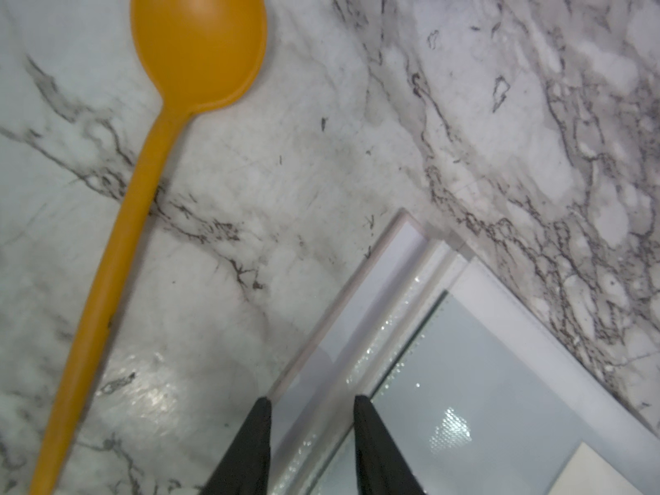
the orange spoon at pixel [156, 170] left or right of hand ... left
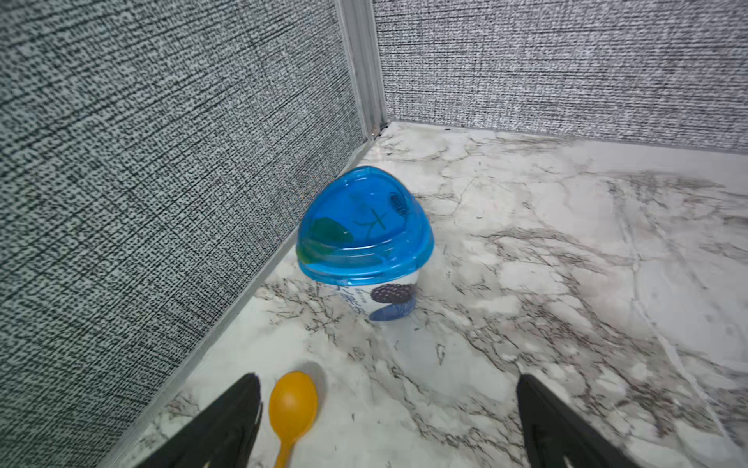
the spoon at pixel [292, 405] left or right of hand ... left
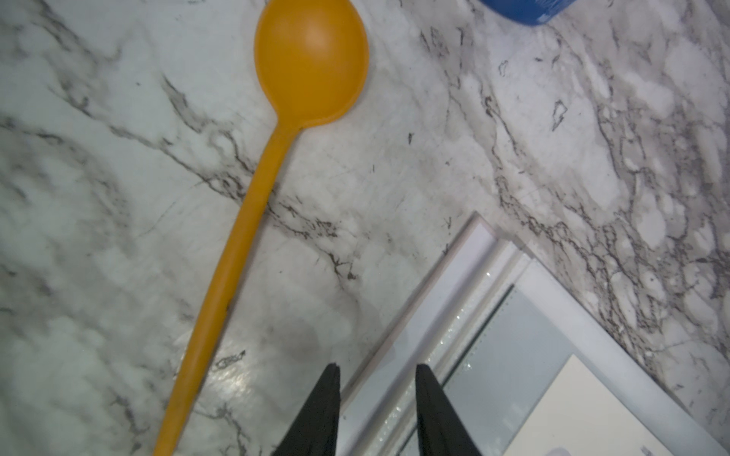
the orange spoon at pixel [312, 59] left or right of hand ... left
